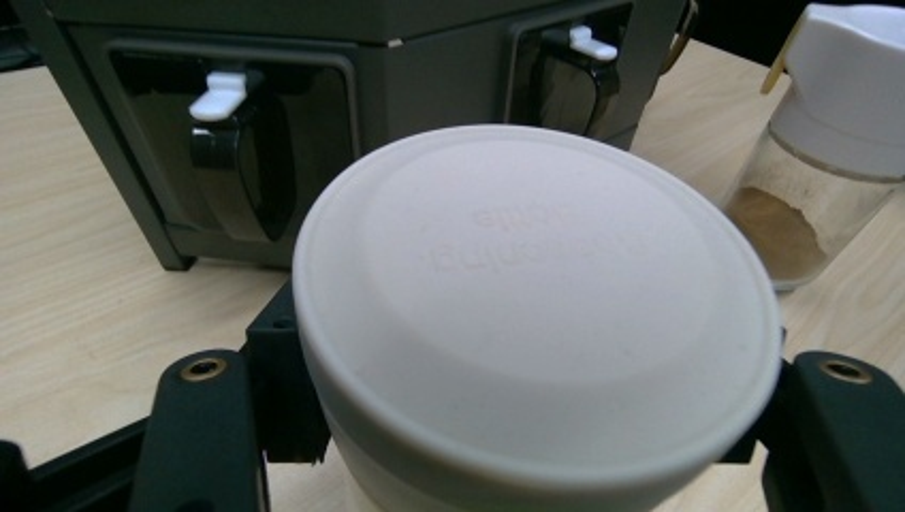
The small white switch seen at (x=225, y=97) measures 14mm across.
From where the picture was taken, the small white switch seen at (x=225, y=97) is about 152mm away.
